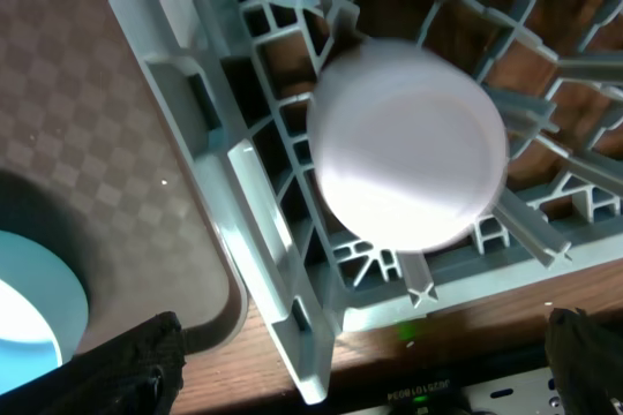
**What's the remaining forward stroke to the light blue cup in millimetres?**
About 86 mm

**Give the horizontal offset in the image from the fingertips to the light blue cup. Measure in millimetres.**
Left by 170 mm

